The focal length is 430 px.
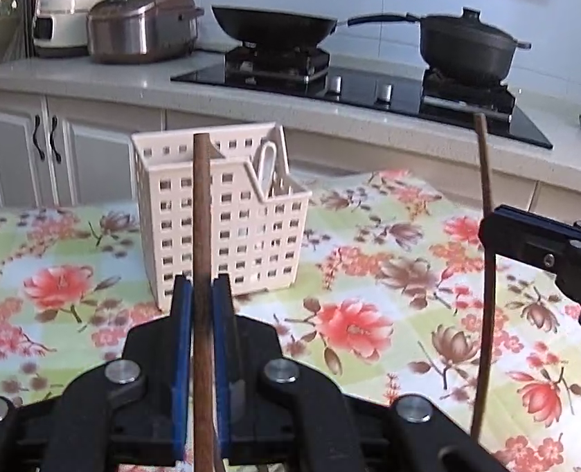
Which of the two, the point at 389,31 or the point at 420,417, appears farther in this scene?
the point at 389,31

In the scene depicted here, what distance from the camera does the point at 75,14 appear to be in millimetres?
1082

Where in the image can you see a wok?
(274, 23)

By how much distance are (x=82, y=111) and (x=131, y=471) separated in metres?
0.886

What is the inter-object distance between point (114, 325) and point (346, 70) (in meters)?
0.971

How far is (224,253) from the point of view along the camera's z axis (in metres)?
0.376

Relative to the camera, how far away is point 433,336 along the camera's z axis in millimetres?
391

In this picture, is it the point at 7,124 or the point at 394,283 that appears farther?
the point at 7,124

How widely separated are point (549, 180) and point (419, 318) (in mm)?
414

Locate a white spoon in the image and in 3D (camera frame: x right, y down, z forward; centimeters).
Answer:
(267,162), at (-2.2, -7.3, 42.4)

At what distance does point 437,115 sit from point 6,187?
1243 millimetres

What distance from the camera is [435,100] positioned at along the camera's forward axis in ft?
2.746

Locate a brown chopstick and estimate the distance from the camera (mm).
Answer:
(201, 200), 147 mm

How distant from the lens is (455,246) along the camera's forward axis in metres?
0.540

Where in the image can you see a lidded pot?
(468, 44)

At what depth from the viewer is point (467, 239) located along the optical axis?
1.833 ft

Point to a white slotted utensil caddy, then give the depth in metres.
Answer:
[226, 228], 0.360 metres

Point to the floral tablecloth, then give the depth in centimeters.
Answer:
(11,283), 37.3 centimeters

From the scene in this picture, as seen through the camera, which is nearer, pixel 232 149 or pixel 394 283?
pixel 232 149

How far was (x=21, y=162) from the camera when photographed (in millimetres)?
1054

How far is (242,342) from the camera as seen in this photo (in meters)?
0.093

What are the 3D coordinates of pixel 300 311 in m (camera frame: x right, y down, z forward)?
(0.011, 0.072, 0.407)

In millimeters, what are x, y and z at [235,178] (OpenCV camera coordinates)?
(-44, -46, 339)
